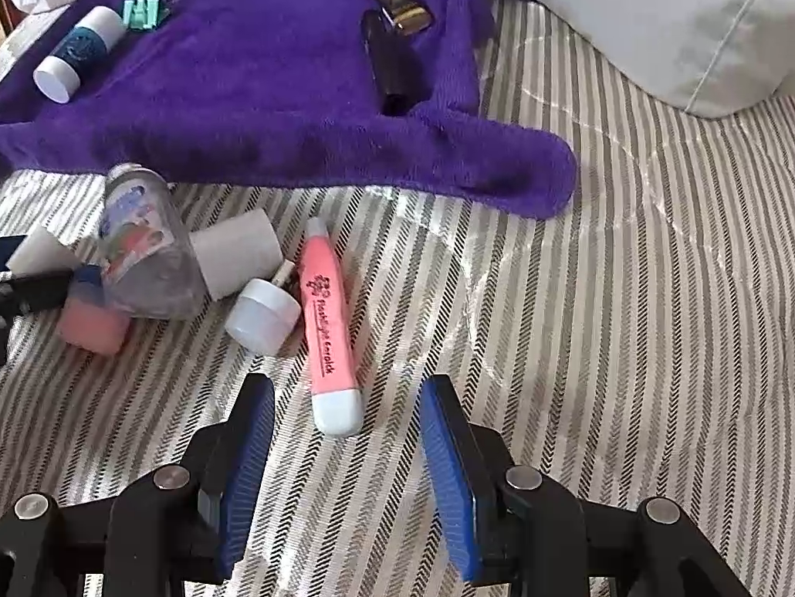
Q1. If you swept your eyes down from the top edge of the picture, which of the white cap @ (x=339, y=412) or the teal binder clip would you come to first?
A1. The teal binder clip

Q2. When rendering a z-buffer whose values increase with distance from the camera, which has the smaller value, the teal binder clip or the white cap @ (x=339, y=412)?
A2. The white cap

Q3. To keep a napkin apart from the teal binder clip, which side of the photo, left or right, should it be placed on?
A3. Right

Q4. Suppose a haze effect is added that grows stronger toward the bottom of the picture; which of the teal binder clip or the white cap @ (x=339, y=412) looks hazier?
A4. The white cap

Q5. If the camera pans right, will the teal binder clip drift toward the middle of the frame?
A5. No

